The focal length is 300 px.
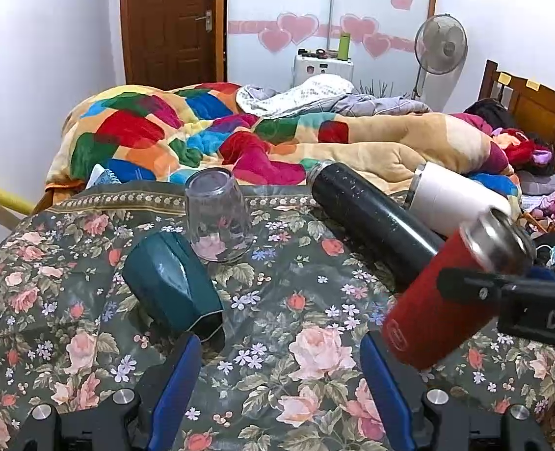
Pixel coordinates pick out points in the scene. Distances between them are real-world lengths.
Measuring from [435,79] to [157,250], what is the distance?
2.345 m

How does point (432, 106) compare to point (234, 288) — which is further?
point (432, 106)

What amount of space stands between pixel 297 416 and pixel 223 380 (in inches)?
2.67

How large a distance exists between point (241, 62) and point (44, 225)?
1.784m

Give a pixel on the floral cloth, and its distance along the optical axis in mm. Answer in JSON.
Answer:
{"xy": [281, 385], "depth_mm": 217}

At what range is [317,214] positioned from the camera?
0.383m

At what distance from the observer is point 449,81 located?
5.550ft

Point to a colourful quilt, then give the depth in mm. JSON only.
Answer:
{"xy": [231, 140], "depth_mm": 713}

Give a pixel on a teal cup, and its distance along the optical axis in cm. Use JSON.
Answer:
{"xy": [173, 286], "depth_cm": 22.4}

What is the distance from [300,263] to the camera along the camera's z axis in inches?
12.62

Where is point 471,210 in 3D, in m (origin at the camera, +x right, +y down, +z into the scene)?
(0.229, -0.024, 0.306)

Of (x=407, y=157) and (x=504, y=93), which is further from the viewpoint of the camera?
(x=504, y=93)

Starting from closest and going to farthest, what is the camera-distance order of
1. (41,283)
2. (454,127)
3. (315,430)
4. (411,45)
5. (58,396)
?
(315,430)
(58,396)
(41,283)
(454,127)
(411,45)

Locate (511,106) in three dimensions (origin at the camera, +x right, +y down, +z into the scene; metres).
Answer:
(1.188, -0.662, 1.119)

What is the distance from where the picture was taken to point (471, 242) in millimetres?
156

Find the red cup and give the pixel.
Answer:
[442, 307]

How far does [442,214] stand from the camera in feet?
1.070

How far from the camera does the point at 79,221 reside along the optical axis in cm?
50.8

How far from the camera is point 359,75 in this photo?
6.471ft

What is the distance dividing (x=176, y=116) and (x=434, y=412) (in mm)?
928

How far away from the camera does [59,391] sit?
0.230 metres

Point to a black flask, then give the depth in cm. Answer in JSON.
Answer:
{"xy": [369, 225], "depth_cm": 30.8}

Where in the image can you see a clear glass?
(217, 222)
